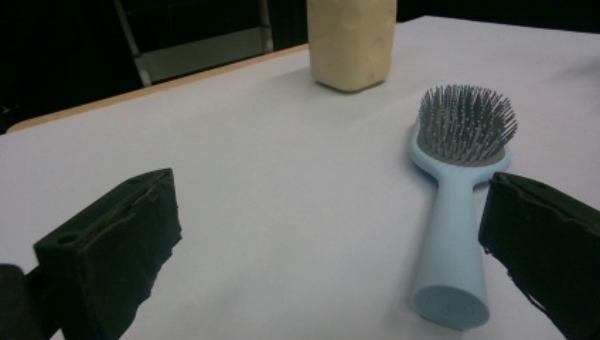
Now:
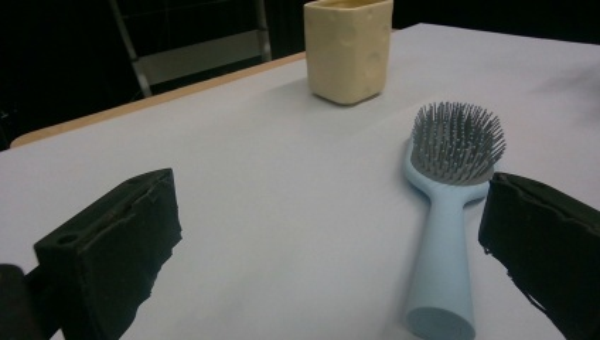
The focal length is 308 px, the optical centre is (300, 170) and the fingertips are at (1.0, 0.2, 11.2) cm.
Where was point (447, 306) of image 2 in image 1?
[458, 284]
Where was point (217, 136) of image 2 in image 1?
[217, 123]
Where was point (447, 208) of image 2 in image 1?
[455, 190]
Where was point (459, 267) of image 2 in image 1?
[469, 246]
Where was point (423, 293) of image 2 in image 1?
[432, 273]
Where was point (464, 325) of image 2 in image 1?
[477, 304]
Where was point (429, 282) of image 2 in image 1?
[438, 262]
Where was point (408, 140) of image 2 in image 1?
[414, 125]
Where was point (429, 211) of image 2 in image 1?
[436, 194]
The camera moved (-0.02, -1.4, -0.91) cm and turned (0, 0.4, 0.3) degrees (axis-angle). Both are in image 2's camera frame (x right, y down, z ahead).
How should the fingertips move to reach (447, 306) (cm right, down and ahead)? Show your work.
In image 1: (458, 284)
Lens distortion: small
With the camera's turn undone = (458, 284) rotated by (0, -0.4, -0.3) degrees = (456, 283)
Shift in y = 283 − 306 = -23 px
Pixels from centre = 283 − 170 = 113 px
Depth = (focal length × move down − pixels from centre × move ahead) ÷ shift = (308 × (-1.4) − 113 × (-0.91)) ÷ (-23) = (-431.2 − (-102.83)) ÷ (-23) = -328.37 ÷ (-23) = 14.3 cm
Right of the camera = (x − centre x) × depth ÷ focal length = (447 − 300) × 14.3 ÷ 308 = 6.8 cm
Down from the camera = (y − centre y) × depth ÷ focal length = (306 − 170) × 14.3 ÷ 308 = 6.3 cm
Offset = (right, down, depth) − fingertips = (6.8, 6.3, 14.3) − (1.0, 0.2, 11.2) = (5.8, 6.1, 3.1) cm
Between the fingers? no
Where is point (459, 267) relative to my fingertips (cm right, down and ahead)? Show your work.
In image 1: (469, 246)
Lens distortion: small
With the camera's turn undone = (469, 246) rotated by (0, -0.4, -0.3) degrees = (467, 245)
Shift in y = 245 − 267 = -22 px
Pixels from centre = 245 − 170 = 75 px
Depth = (focal length × move down − pixels from centre × move ahead) ÷ shift = (308 × (-1.4) − 75 × (-0.91)) ÷ (-22) = (-431.2 − (-68.25)) ÷ (-22) = -362.95 ÷ (-22) = 16.5 cm
Right of the camera = (x − centre x) × depth ÷ focal length = (459 − 300) × 16.5 ÷ 308 = 8.5 cm
Down from the camera = (y − centre y) × depth ÷ focal length = (267 − 170) × 16.5 ÷ 308 = 5.2 cm
Offset = (right, down, depth) − fingertips = (8.5, 5.2, 16.5) − (1.0, 0.2, 11.2) = (7.5, 5.0, 5.3) cm
Between the fingers? no
